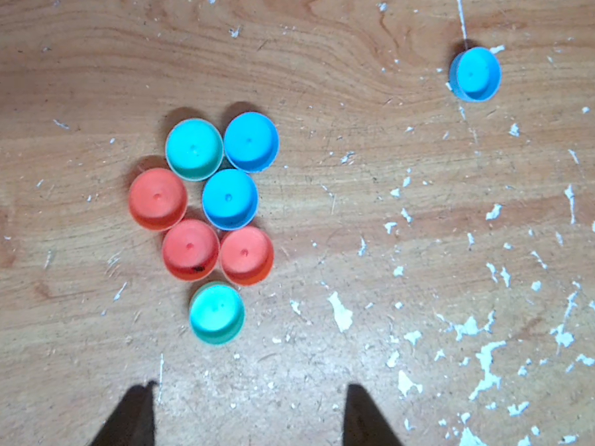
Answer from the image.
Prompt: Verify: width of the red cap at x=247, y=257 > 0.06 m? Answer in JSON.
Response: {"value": false}

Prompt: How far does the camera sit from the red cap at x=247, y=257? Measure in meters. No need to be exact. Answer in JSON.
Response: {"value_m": 0.21}

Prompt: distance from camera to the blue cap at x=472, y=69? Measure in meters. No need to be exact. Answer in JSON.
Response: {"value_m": 0.24}

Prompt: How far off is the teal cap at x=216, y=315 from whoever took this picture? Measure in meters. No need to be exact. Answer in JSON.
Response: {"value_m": 0.21}

